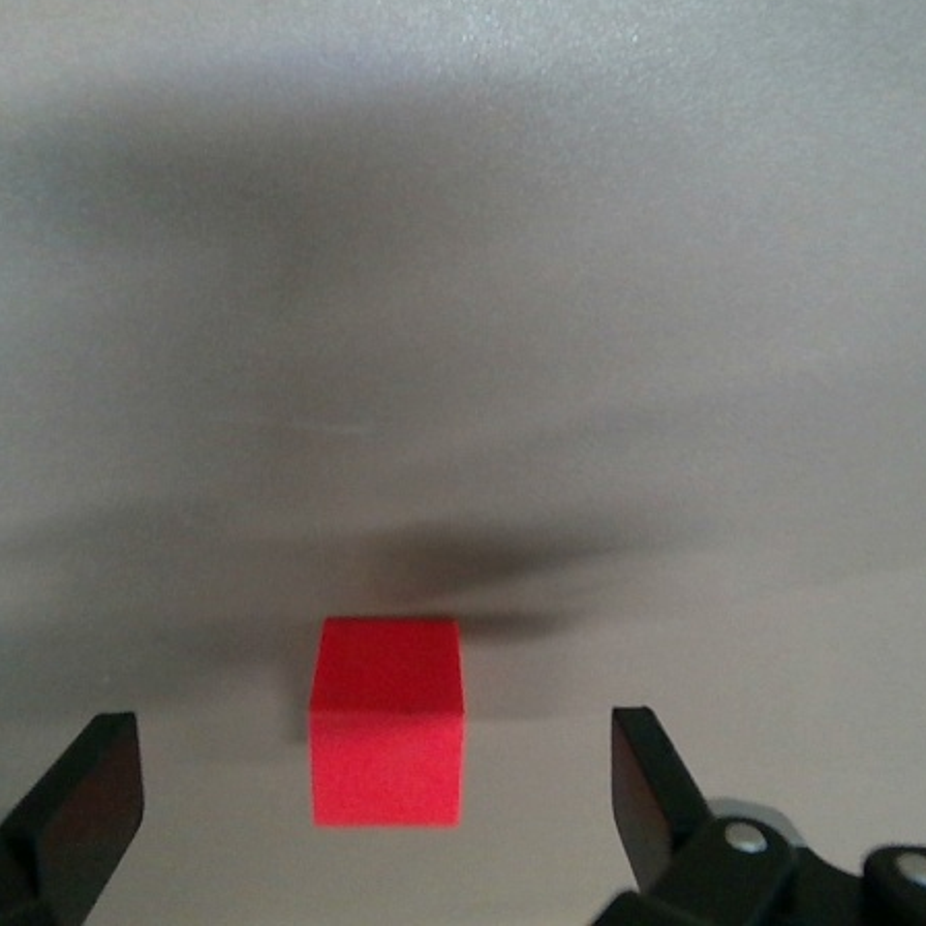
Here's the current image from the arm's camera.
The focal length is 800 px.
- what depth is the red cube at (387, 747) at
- 0.179 m.
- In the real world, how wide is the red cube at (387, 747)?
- 0.034 m.
